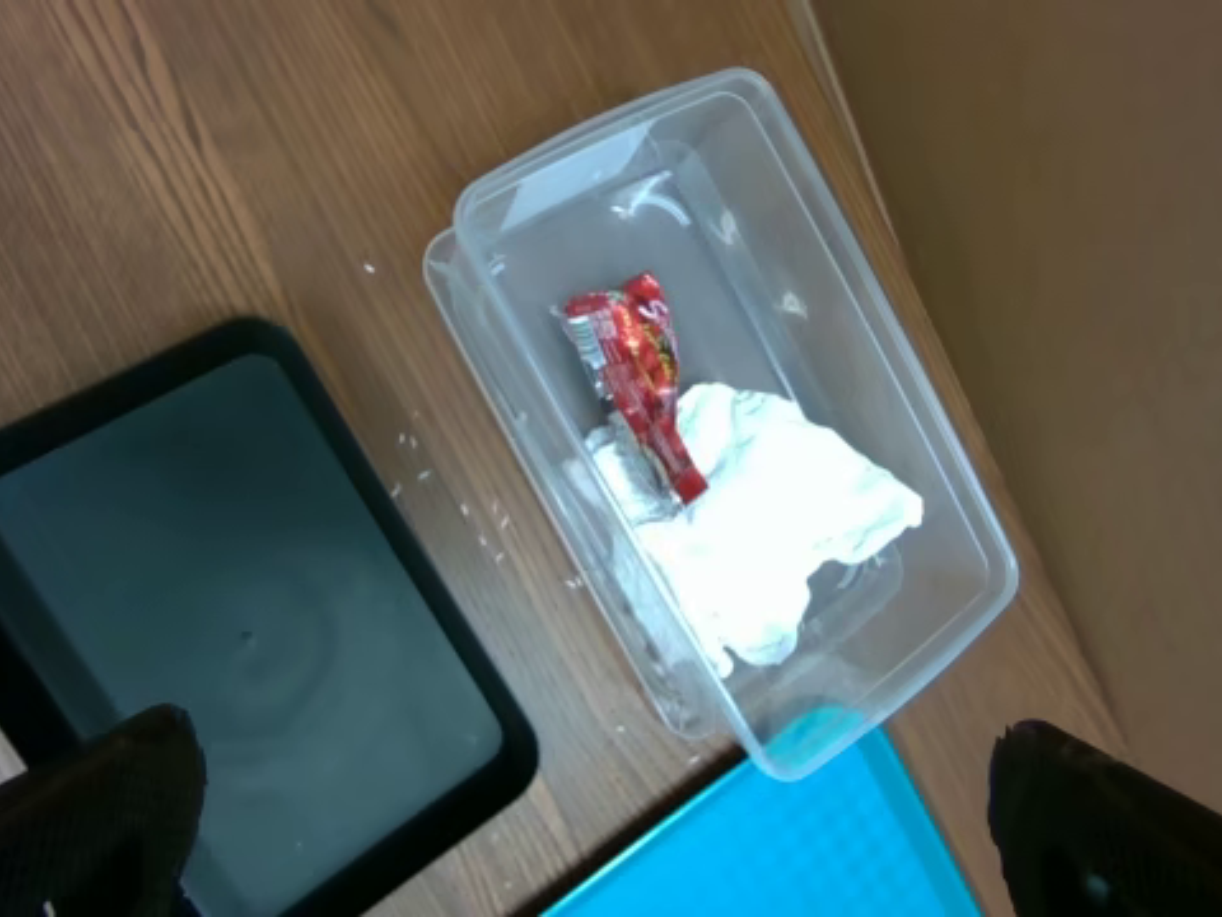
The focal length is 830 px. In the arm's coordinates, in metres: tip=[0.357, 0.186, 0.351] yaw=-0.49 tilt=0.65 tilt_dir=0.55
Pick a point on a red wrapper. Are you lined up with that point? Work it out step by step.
Red wrapper: at (617, 319)
Spot straight below the gripper: (352, 585)
Gap right in the image ≈ 0.138 m
Gap up in the image ≈ 0.149 m
Image right, in the arm's axes = (cos(yaw), sin(yaw)) = (cos(-0.49), sin(-0.49)) = (0.882, -0.471)
Image up, in the arm's axes = (-sin(yaw), cos(yaw)) = (0.471, 0.882)
Move = gap right · image right + gap up · image up = 0.138 · (0.882, -0.471) + 0.149 · (0.471, 0.882) = (0.192, 0.066) m
New position = tip + move = (0.357, 0.186) + (0.192, 0.066) = (0.549, 0.252) m
Distance to move = √(0.192² + 0.066²) = 0.203 m
Lined up (within 0.02 m)? 0.203 ≥ 0.02, so no
